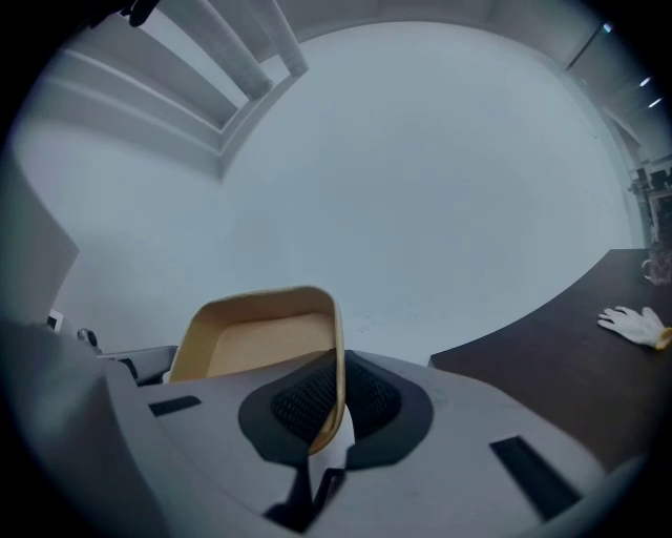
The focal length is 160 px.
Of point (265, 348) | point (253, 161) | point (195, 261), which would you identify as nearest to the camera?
point (265, 348)

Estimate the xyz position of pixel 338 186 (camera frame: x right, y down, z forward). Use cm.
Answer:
(0.4, -24.7, 45.3)

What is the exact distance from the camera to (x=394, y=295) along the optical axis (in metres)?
0.428

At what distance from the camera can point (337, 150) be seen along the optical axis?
45.1 centimetres

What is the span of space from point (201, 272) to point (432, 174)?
82.9cm

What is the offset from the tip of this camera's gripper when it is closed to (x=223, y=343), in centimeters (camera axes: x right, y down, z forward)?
(-12.1, 3.2, 3.9)

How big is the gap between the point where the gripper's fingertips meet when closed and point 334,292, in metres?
0.362

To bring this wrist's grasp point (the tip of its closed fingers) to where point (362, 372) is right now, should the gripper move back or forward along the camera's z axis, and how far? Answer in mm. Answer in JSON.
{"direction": "back", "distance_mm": 27}

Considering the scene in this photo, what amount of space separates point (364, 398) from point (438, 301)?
0.419 m

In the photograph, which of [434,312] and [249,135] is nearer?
[434,312]

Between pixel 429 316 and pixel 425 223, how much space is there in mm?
264

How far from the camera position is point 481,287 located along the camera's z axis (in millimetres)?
362

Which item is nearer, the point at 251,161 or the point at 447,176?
the point at 447,176

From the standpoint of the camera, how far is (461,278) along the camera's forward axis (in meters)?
0.378

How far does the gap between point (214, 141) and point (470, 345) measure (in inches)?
54.67

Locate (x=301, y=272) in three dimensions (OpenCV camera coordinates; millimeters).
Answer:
(-112, 17, 490)

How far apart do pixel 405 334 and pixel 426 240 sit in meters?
0.278

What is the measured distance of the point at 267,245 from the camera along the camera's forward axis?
52.0cm

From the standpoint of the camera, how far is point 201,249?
0.478m

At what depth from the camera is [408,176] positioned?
0.403m

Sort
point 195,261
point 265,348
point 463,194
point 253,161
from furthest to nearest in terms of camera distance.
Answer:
point 253,161 > point 195,261 > point 463,194 > point 265,348

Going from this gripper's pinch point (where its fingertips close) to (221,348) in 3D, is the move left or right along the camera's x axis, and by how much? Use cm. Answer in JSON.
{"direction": "left", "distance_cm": 12.4}

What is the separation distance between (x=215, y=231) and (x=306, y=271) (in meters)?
0.433

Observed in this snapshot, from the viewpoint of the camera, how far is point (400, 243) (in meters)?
0.417

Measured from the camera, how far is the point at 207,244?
0.504 meters

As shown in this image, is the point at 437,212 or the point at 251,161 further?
the point at 251,161

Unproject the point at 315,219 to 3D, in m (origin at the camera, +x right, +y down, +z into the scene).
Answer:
(-0.068, -0.149, 0.473)
